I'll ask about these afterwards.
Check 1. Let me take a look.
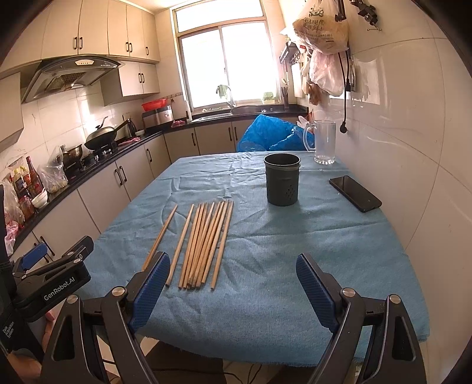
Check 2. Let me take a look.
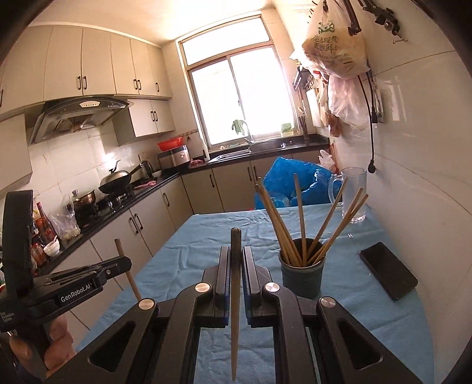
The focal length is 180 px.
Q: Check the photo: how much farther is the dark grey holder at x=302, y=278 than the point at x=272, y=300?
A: 18.7cm
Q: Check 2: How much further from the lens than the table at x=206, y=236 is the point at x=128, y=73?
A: 62.1cm
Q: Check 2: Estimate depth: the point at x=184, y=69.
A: 179.9cm
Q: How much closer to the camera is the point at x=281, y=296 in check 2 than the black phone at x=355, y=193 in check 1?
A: 31.6cm
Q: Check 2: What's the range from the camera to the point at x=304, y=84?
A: 137.8cm
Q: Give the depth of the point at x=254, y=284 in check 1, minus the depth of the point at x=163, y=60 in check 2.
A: -147.1cm
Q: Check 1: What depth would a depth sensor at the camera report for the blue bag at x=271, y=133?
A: 94.3cm
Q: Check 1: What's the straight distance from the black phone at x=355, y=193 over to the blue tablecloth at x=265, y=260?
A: 30.3cm
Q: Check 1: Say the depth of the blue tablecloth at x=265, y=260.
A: 28.0cm
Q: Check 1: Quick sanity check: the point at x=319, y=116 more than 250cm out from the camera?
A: No
